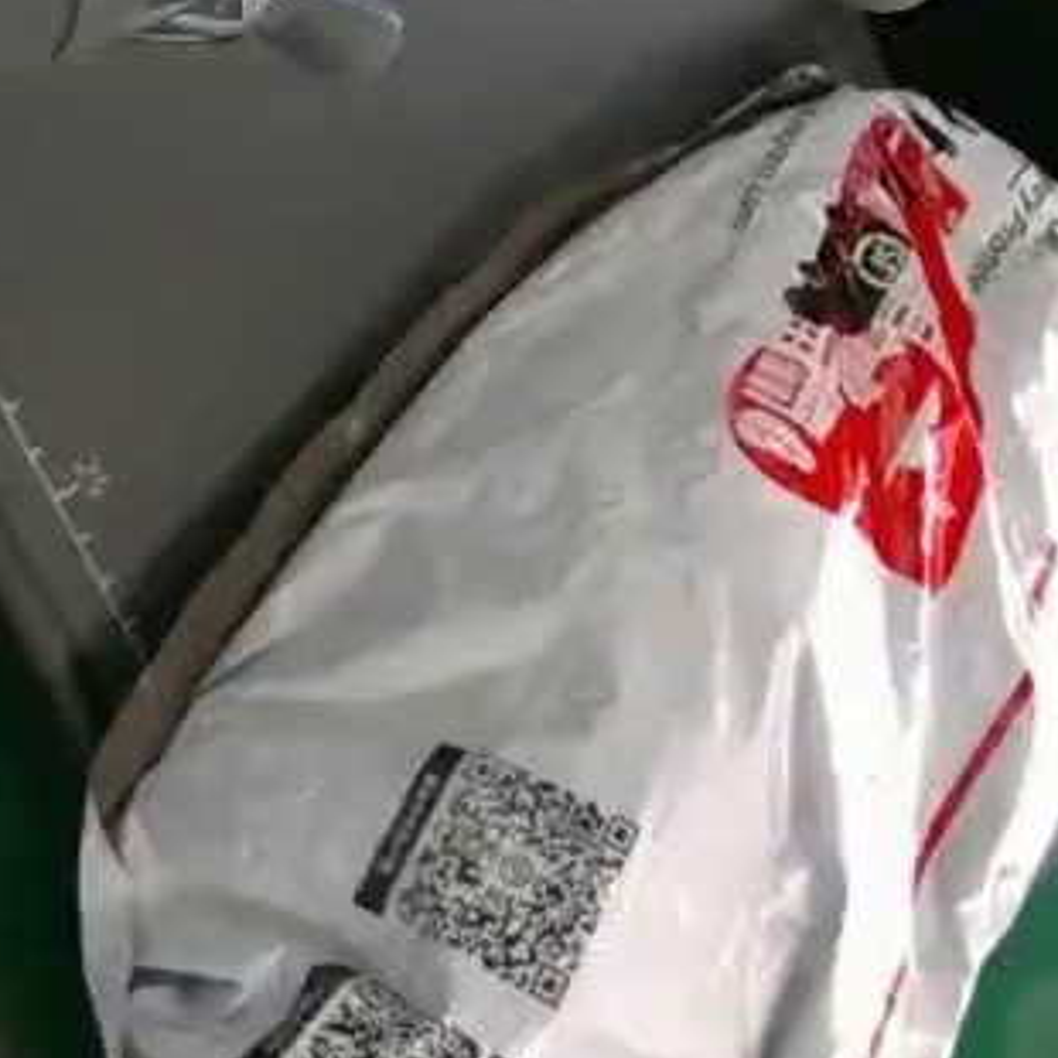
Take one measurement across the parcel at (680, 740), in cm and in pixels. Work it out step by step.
True size ≈ 16.8 cm
Endpoints: (338, 494), (984, 959)
Size in the image = √((984 - 338)² + (959 - 494)²) = 796 px
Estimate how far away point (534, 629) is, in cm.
27.4
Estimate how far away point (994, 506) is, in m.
0.347
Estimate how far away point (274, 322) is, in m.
0.313
